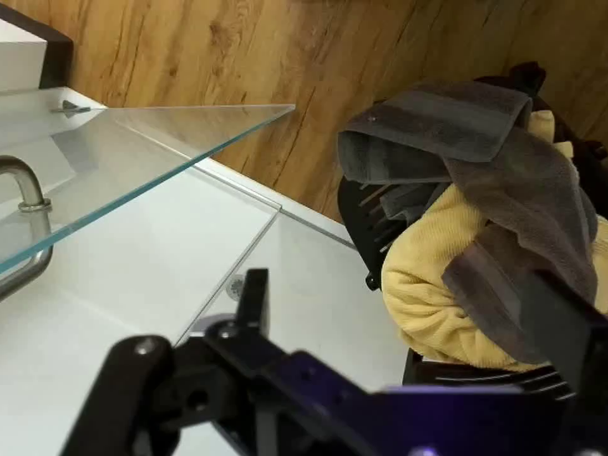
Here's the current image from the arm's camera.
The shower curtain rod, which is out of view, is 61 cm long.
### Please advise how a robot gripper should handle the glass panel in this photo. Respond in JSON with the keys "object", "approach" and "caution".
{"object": "glass panel", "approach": "Move it slowly by its metal handle, using a firm but gentle grip.", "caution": "Avoid striking the glass edge or corner, as it may chip or shatter."}

### Let me know the depth of the floor at 209,50. (Unit: cm)
147.3

### Estimate the camera's range to point 513,159. (Unit: cm)
79.5

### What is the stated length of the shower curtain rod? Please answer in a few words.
61 cm

### Point 468,194 or point 221,23, farther from camera?
point 221,23

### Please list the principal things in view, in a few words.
Glass panel, metal handle, drain, fabrics, black slatted object, wood-look floor, gripper

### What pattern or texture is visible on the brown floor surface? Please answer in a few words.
Wood grain with darker streaks

### Can you tell how far point 349,413 is from the camera (cm)?
8.1

